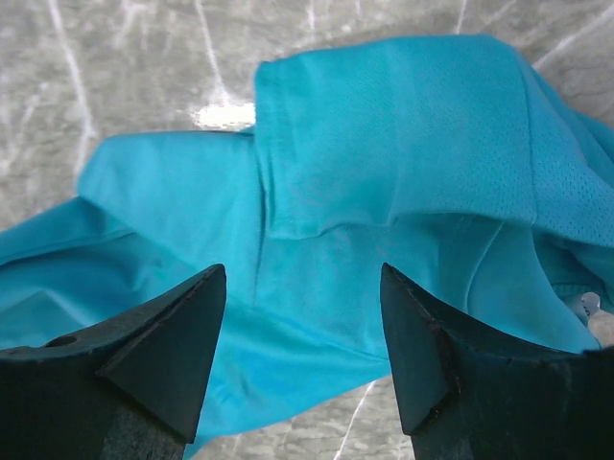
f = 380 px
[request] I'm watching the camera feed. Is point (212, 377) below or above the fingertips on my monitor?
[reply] below
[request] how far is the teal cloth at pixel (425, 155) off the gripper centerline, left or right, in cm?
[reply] right 4.7
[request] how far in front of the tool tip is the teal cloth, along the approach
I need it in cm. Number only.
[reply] 3.2
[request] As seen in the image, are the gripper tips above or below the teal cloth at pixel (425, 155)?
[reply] below
